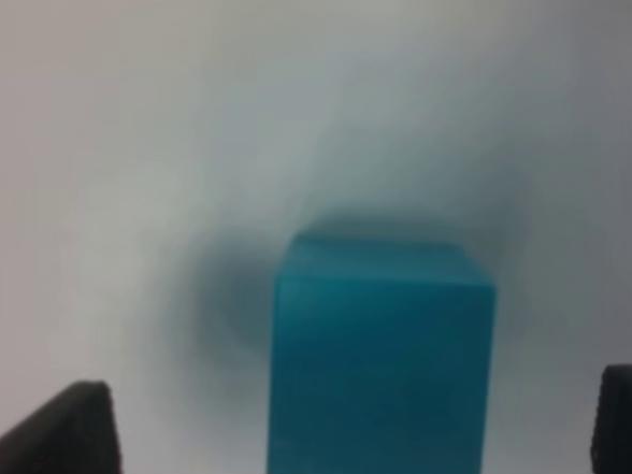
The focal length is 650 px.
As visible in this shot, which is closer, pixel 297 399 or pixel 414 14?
pixel 297 399

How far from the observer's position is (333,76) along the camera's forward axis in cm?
15.7

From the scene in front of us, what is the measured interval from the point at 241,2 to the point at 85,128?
4.8 centimetres

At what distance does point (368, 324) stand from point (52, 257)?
8.9 cm

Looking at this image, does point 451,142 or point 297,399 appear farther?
point 451,142

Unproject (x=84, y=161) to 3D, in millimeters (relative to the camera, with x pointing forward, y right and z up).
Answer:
(161, -57, 18)

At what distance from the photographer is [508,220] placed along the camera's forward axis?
16.2 cm

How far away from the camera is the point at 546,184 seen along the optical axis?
16.0cm

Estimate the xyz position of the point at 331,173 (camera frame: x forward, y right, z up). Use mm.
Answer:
(160, 4, 16)

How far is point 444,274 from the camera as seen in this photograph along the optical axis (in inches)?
4.94

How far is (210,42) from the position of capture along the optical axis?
0.16m

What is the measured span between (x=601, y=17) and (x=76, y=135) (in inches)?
5.06

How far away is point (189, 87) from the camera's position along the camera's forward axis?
158mm

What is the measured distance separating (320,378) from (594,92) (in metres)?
0.10

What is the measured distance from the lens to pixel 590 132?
15.8cm

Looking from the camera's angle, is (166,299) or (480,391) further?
(166,299)

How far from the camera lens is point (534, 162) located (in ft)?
0.52

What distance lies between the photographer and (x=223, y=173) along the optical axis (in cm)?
16.1

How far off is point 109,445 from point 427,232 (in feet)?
0.29

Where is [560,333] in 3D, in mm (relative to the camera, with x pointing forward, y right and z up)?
(166, 63, -25)

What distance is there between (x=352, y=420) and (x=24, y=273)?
0.10 m
